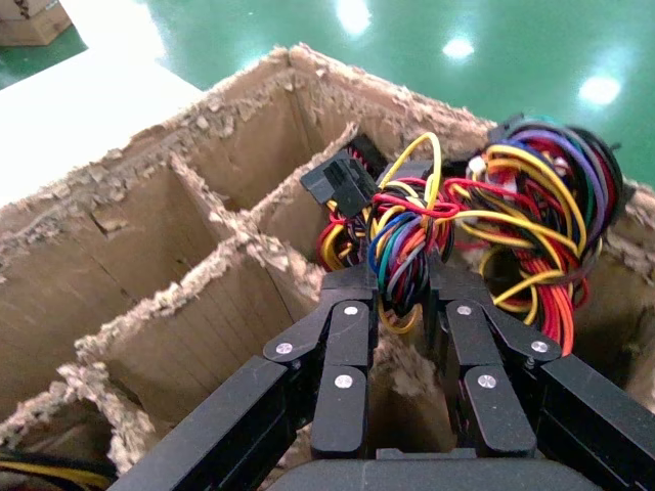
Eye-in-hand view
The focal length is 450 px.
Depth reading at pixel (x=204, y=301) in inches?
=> 8.1 inches
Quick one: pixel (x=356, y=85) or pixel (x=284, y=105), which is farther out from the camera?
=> pixel (x=284, y=105)
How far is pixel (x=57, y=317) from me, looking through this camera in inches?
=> 10.0 inches
